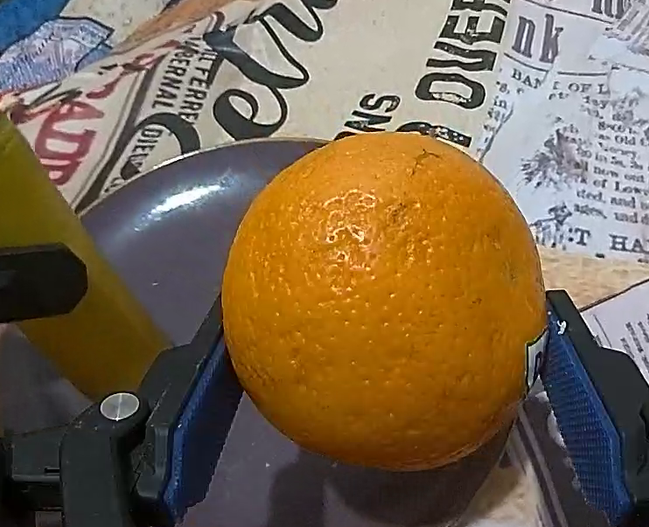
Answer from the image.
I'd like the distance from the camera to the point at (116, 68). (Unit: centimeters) 37.1
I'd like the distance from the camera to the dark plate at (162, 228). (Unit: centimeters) 22.6
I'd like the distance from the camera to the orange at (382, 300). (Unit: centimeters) 8.0
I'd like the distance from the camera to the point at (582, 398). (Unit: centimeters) 8.2
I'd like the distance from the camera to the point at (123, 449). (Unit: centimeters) 7.5
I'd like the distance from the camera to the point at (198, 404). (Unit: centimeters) 8.7
